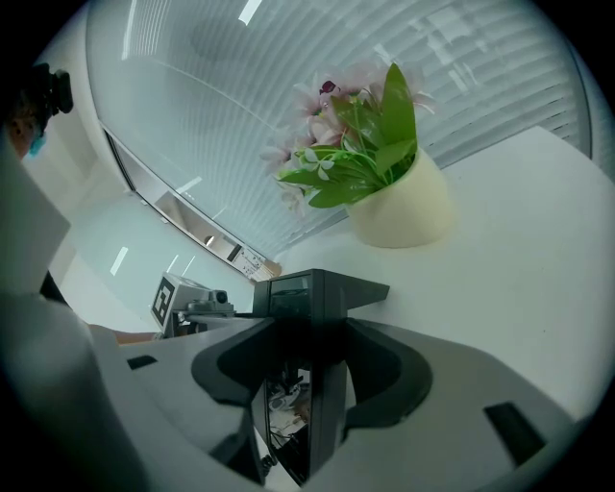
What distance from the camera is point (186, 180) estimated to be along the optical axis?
0.446 m

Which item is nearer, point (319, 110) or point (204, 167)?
point (319, 110)

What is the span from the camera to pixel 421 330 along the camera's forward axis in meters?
0.092

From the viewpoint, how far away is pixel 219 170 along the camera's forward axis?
1.208 feet

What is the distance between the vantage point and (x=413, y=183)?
101 mm

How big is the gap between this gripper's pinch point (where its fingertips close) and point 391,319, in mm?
89

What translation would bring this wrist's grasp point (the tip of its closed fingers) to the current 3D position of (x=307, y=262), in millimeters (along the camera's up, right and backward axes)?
(10, 2, -244)

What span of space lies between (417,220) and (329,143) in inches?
4.43

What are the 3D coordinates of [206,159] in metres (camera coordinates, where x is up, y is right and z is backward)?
(0.257, -0.307, -0.343)

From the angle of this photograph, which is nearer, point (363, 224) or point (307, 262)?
point (363, 224)

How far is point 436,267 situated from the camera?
0.111 meters

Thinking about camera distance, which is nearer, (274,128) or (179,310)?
(179,310)

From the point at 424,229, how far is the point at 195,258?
64.11 inches

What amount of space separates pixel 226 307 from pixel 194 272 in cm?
139.1

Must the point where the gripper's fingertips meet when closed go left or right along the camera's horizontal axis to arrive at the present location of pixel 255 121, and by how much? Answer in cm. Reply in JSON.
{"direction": "left", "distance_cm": 10.2}

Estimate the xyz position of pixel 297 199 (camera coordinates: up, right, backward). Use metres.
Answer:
(0.048, -0.012, -0.148)

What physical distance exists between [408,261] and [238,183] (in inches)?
17.72

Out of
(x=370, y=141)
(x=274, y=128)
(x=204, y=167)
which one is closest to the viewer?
(x=370, y=141)

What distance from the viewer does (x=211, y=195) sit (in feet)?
1.557

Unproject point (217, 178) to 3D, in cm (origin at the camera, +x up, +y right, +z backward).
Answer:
(21.4, -29.2, -39.6)

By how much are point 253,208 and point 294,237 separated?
0.172 meters

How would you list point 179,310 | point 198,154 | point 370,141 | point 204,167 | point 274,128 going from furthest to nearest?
point 204,167 > point 198,154 > point 274,128 > point 179,310 > point 370,141

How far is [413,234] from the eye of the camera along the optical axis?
0.427 feet

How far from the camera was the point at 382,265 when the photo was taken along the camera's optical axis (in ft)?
0.551

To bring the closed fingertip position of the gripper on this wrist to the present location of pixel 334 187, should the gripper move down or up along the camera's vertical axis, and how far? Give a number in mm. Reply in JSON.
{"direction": "up", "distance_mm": 113}

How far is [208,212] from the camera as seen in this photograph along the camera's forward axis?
57.4 centimetres

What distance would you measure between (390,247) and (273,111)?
30.4 centimetres
